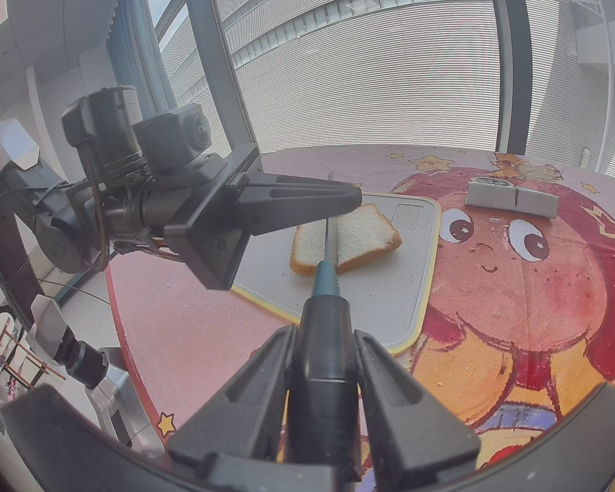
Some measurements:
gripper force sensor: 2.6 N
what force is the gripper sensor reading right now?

2.6 N

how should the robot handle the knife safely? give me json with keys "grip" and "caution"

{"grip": "hold it firmly by the handle", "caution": "keep the blade away from people and move it slowly"}

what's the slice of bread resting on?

the bread is resting on a light cutting board with a yellow edge.

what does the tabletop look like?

it's a pinkish table covered with a colorful cartoon character and stars.

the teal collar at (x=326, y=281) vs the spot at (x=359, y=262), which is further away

the spot at (x=359, y=262)

